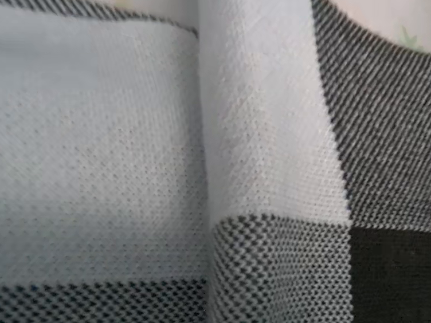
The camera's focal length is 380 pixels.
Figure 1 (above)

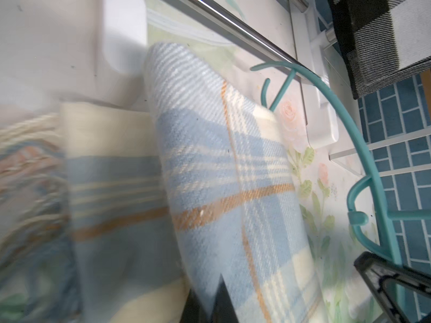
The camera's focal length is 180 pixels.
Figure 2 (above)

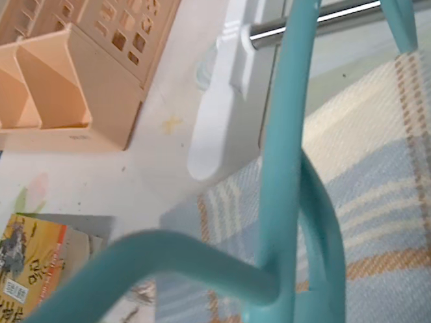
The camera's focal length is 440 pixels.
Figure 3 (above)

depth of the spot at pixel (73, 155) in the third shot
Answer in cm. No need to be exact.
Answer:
49
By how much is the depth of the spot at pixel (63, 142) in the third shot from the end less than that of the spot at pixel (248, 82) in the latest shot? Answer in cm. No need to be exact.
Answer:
24
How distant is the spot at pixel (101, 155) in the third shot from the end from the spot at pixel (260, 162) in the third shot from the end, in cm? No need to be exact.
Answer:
4
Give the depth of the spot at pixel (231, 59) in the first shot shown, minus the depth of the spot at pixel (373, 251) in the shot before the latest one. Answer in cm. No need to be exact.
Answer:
-4
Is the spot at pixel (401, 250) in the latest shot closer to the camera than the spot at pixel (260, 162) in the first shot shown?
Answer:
Nope.
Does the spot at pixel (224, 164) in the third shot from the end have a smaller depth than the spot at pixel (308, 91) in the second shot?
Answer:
Yep.
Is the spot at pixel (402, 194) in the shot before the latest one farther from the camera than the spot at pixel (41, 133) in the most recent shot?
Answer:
Yep.
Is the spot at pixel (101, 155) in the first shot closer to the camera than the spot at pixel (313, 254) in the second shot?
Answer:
Yep.
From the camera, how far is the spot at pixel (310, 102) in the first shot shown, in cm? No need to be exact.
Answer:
12
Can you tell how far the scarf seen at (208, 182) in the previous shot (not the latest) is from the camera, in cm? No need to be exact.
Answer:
9
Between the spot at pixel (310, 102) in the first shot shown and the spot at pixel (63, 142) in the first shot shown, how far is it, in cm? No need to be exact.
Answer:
7
